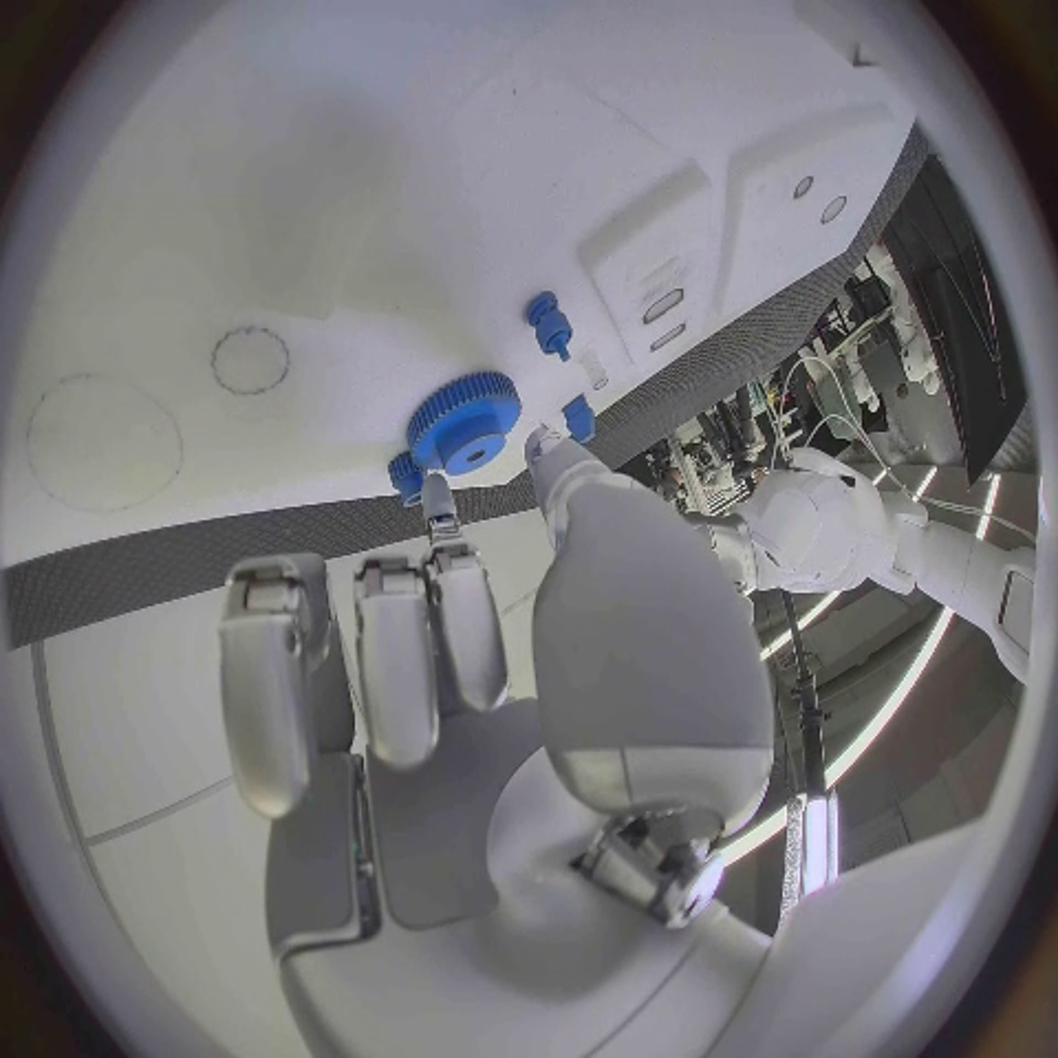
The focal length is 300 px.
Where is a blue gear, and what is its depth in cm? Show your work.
Position in the image: (468, 419)
Edge pixels: (410, 452), (519, 397)
Size in pixels = √((519 − 410)² + (452 − 397)²) = 122 px
True size ≈ 5.8 cm
Distance = focal length × true size ÷ size in pixels = 300 × 5.8 ÷ 122 = 14.3 cm
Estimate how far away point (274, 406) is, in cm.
7.9
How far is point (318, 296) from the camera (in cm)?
5.9
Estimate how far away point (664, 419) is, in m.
0.423
